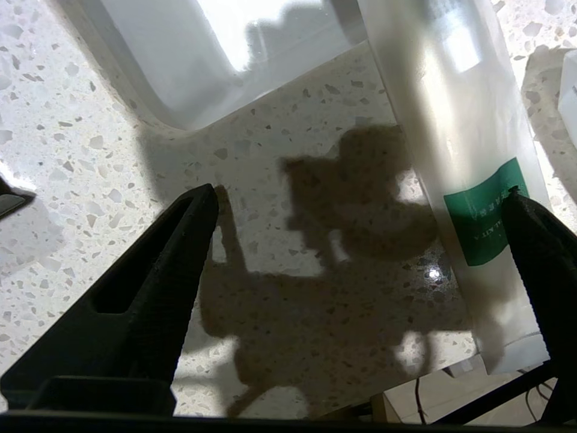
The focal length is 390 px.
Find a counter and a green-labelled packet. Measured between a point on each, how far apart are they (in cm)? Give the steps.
Counter: at (34, 121), depth ≈ 12.6 cm
Green-labelled packet: at (472, 180), depth ≈ 12.2 cm
Offset in the image plane ≈ 14.1 cm
Depth offset = 12.6 - 12.2 = 0.4 cm
Distance = √(offset in the image plane² + depth offset²) = √(14.1² + 0.4²) = 14.1 cm
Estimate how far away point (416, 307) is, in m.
0.153
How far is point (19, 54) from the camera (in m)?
0.119
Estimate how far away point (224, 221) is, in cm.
13.9
